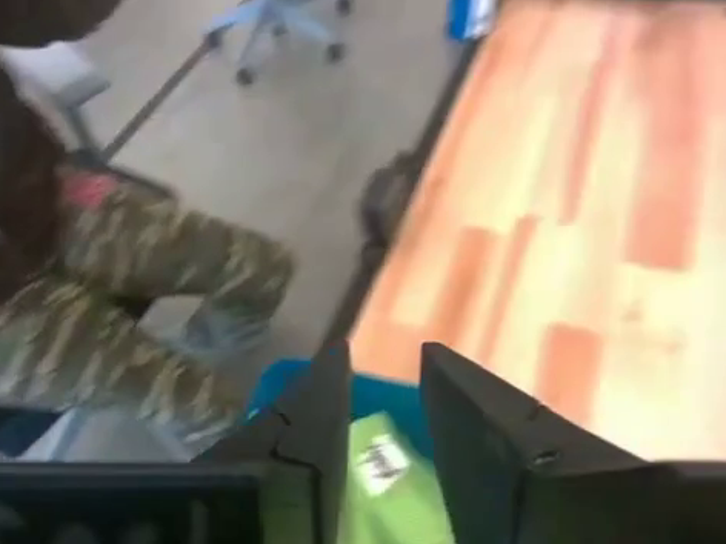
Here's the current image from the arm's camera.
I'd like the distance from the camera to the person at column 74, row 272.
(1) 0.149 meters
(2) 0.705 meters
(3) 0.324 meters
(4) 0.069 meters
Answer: (2)
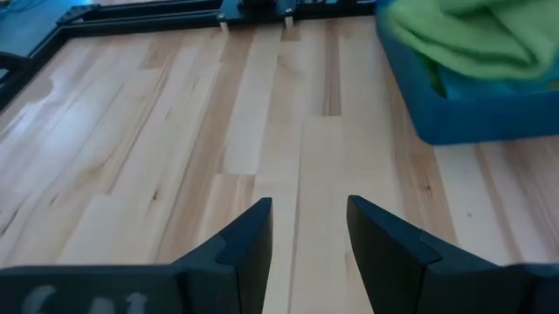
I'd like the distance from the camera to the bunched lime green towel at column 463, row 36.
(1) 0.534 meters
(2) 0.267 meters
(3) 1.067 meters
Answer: (2)
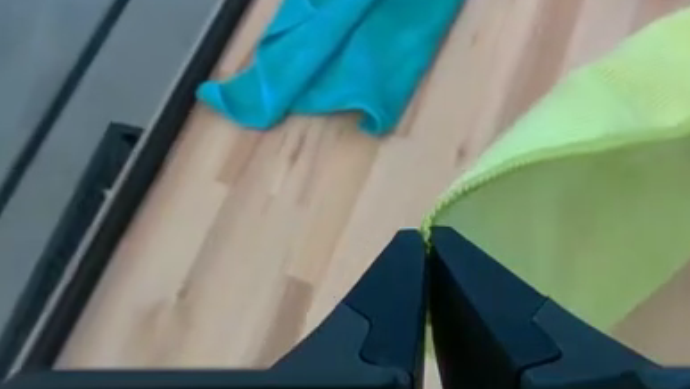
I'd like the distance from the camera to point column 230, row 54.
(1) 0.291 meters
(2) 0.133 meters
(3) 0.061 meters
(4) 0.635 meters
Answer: (4)
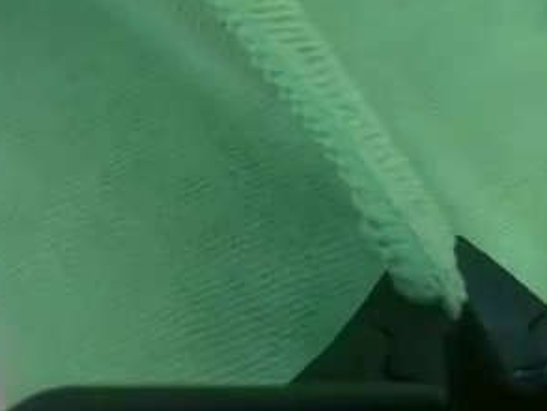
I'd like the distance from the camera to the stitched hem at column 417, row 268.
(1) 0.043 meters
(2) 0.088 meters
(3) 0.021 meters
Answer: (2)
